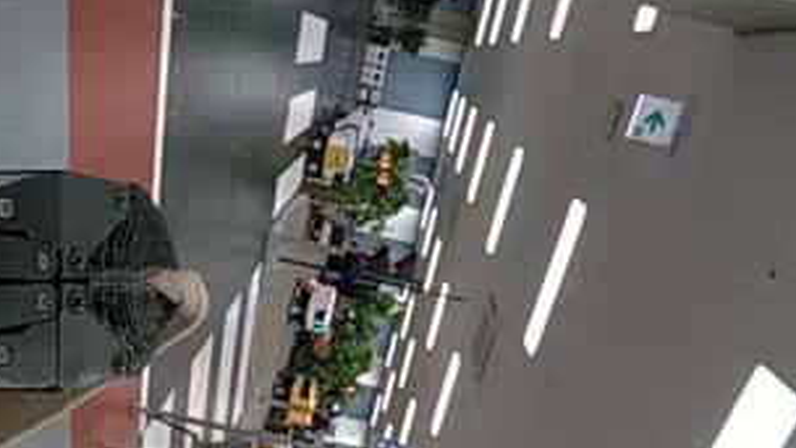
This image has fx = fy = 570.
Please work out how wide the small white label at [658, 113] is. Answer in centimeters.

23.8 cm.

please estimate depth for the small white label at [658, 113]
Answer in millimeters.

2869 mm.

